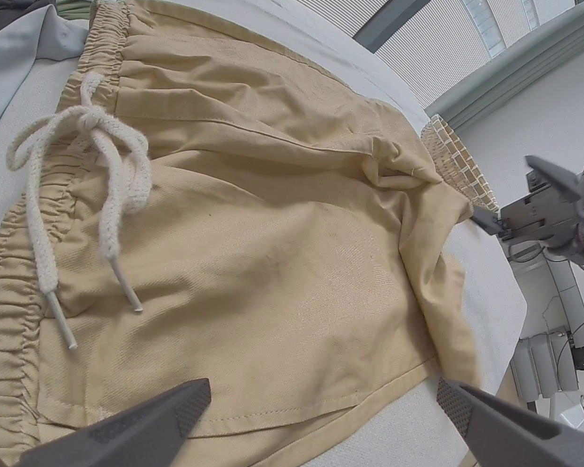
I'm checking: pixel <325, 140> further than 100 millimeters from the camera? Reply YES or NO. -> YES
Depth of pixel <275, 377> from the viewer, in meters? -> Approx. 0.105 meters
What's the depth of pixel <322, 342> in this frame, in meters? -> Approx. 0.129 meters
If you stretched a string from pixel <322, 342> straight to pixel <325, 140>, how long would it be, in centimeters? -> Approx. 15.5 centimeters
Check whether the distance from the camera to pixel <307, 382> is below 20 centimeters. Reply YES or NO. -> YES
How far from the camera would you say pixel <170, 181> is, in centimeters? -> Approx. 11.1 centimeters
